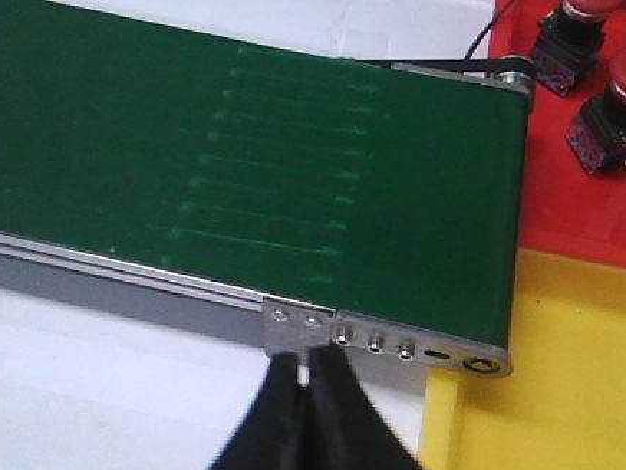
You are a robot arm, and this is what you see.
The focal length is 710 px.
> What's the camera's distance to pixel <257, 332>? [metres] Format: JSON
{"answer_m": 0.385}
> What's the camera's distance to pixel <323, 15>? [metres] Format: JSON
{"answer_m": 0.508}
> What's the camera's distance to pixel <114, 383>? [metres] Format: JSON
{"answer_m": 0.369}
